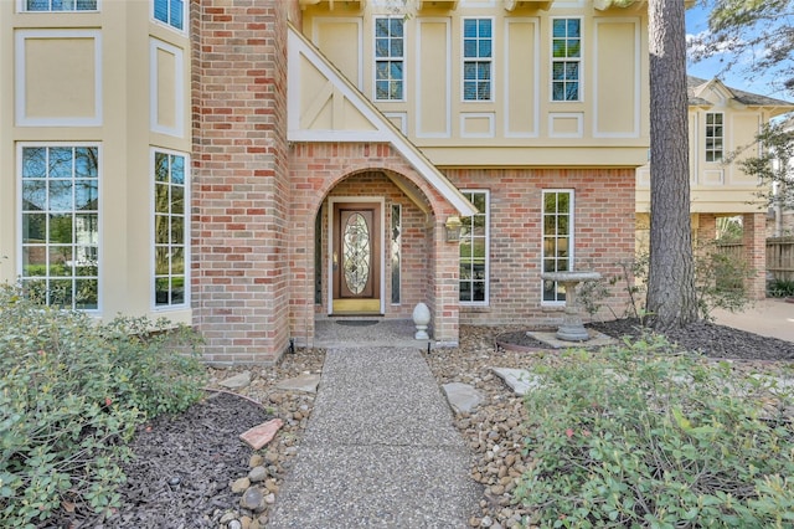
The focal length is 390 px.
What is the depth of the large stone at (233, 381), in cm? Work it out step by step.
Endpoints: (221, 386), (250, 372)
Physical span ≈ 36.2 cm
Span in the image = √((250 − 221)² + (386 − 372)²) = 32 px
Depth = focal length × physical span / span in the image = 390 × 36.2 / 32 = 441.2 cm
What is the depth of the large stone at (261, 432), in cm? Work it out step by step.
Endpoints: (245, 443), (282, 420)
Physical span ≈ 33.8 cm
Span in the image = √((282 − 245)² + (443 − 420)²) = 44 px
Depth = focal length × physical span / span in the image = 390 × 33.8 / 44 = 299.6 cm
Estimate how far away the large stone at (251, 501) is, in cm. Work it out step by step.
Endpoints: (255, 486), (255, 512)
Physical span ≈ 15.8 cm
Span in the image = 512 − 486 = 26 px
Depth = focal length × physical span / span in the image = 390 × 15.8 / 26 = 237.0 cm
